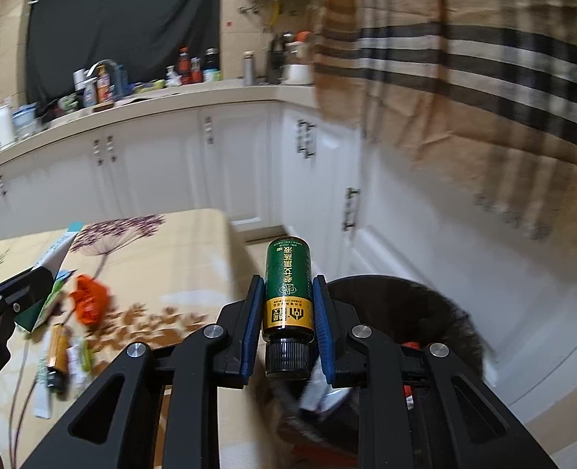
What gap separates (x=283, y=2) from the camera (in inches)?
42.30

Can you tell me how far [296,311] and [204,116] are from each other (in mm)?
1038

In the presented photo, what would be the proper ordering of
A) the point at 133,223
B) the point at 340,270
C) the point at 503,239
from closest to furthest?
the point at 503,239
the point at 133,223
the point at 340,270

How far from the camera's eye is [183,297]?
9.53 inches

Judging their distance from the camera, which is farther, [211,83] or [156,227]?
[211,83]

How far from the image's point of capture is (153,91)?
120.5cm

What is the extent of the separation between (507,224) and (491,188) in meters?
0.074

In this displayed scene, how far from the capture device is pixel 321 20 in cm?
36.9

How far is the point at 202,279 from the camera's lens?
0.871 ft

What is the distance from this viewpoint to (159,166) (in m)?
0.982

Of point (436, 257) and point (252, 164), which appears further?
point (252, 164)

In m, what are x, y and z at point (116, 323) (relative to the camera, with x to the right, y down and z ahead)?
(-0.175, 0.093, 0.205)

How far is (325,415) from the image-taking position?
0.943 ft

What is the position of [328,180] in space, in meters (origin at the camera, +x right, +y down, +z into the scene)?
(0.118, -0.159, 0.735)

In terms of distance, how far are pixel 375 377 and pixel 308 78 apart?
131.4 cm

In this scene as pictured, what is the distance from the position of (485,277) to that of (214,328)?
1.234 feet

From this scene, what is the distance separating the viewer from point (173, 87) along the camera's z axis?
4.120ft

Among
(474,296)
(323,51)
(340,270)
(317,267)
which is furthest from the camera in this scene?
(317,267)

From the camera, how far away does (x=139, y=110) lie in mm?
805

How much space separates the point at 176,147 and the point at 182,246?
2.726ft

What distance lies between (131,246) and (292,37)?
4.739 feet

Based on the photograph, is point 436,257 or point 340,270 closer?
point 436,257

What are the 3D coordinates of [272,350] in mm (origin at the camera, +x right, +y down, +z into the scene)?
(-7, 49, 99)
